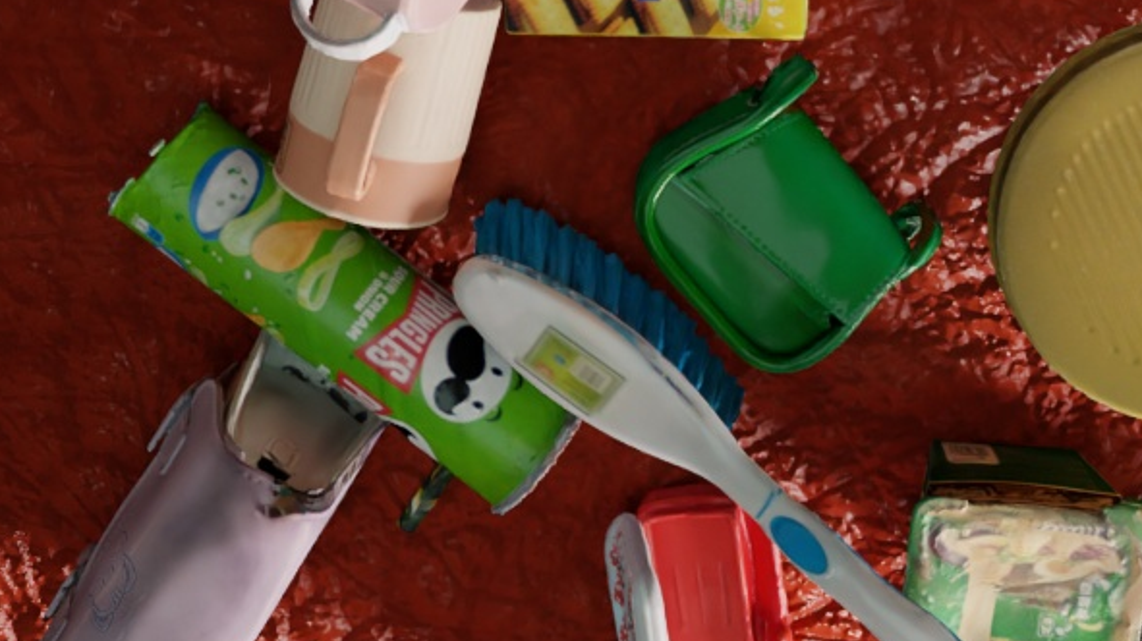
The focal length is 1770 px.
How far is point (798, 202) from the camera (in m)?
0.816
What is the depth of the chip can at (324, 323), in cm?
84.7
